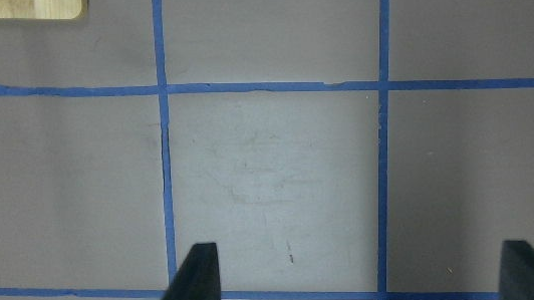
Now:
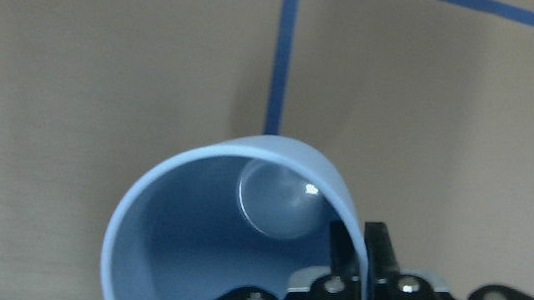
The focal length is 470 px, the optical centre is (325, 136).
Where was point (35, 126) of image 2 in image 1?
out of view
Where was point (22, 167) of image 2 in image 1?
[258, 5]
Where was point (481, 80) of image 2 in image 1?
out of view
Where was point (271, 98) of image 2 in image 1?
out of view
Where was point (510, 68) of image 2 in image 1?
out of view
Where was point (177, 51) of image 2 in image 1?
out of view
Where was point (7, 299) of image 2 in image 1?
[262, 81]
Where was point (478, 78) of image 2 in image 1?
out of view
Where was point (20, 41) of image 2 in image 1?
out of view
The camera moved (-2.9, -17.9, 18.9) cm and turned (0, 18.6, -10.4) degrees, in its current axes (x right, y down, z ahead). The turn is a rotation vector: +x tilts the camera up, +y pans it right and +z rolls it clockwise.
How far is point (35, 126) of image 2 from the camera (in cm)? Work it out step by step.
In image 1: out of view, so can't triangulate
Depth ~ 25.8 cm
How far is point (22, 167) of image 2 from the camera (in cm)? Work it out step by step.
In image 1: (258, 5)
Lens distortion: small
With the camera's turn undone = (258, 5) rotated by (0, -18.6, 10.4) degrees = (118, -34)
Shift in y = -34 - 167 = -201 px
Pixels from centre = -34 - 136 = -170 px
Depth = (focal length * move down - pixels from centre * move ahead) / shift = (470 * (-17.9) - (-170) * 18.9) / (-201) = (-8413 - (-3213)) / (-201) = -5200 / (-201) = 25.9 cm
